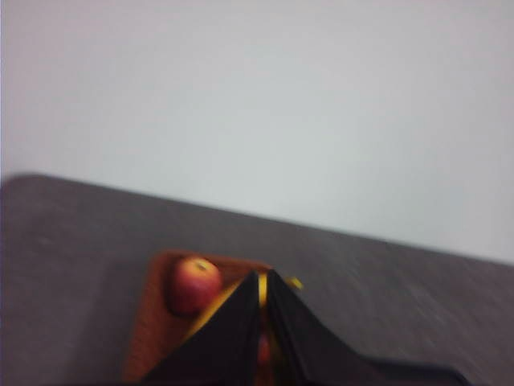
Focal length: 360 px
The axial distance from the jaws to the round red apple is 29.8 cm.
The left/right displacement of the round red apple relative to the tool tip is 9.2 cm to the left.
The left/right gap between the gripper fingers and the woven brown wicker basket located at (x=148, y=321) measures 13.3 cm to the left.
The fingertips would draw level with the woven brown wicker basket after a forward move of 23.9 cm.
